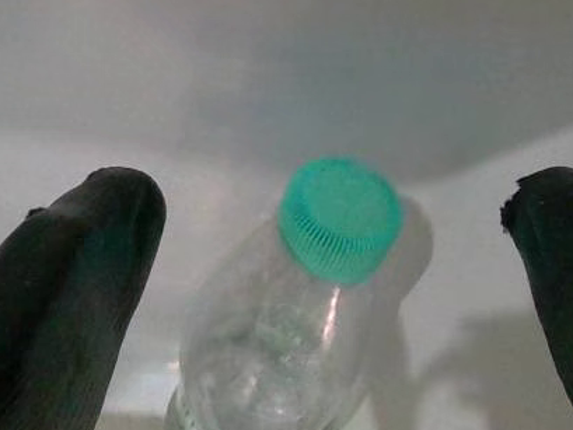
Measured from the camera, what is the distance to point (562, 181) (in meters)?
0.091

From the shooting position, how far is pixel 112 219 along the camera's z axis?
8.3 cm

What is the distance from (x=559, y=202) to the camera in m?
0.089

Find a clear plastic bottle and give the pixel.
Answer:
[268,373]

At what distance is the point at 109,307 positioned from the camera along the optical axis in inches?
3.33

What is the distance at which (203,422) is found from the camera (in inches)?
7.82

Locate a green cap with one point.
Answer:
[339,219]

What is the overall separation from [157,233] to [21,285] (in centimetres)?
3.8

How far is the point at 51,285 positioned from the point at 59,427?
1.9cm

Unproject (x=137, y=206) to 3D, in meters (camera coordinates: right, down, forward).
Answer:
(-0.024, -0.002, 0.093)

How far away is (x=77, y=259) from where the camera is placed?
73mm

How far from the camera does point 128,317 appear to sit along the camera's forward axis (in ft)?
0.324

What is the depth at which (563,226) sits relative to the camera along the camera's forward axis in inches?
3.38

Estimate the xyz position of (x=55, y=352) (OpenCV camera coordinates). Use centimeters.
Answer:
(-2.7, 1.6, 6.9)
